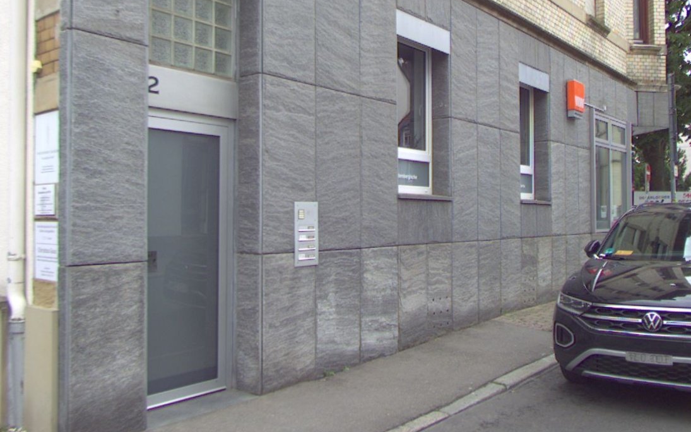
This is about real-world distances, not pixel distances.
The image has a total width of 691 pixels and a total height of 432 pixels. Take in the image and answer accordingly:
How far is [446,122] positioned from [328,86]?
2.23 metres

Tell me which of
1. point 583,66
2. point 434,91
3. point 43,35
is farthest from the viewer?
point 583,66

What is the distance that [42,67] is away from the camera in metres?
4.17

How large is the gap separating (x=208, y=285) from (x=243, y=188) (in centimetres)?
83

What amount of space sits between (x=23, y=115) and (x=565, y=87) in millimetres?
8350

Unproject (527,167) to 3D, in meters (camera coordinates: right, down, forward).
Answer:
(2.80, -0.72, 9.63)

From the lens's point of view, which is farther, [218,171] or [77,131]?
[218,171]

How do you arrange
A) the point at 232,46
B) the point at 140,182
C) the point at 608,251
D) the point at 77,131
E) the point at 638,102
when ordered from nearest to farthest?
the point at 77,131 < the point at 140,182 < the point at 232,46 < the point at 608,251 < the point at 638,102

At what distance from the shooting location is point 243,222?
527 centimetres

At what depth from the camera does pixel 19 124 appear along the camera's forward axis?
421 centimetres

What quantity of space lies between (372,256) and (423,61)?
8.92 feet

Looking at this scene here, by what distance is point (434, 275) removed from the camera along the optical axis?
7068mm

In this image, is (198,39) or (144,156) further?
(198,39)

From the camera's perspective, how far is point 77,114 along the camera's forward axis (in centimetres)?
390

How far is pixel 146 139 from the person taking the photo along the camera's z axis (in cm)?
459

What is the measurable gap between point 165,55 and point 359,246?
2.47 meters

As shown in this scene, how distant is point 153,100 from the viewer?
15.2 ft

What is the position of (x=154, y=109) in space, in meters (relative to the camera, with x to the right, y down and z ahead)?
(-1.44, -0.78, 4.71)

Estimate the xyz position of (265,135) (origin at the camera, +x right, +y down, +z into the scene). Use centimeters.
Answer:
(-66, -64, 515)

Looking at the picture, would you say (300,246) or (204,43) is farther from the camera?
(300,246)

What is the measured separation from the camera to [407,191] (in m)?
6.69

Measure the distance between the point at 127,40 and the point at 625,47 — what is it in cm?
1169

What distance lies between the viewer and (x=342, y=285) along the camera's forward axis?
5836 millimetres
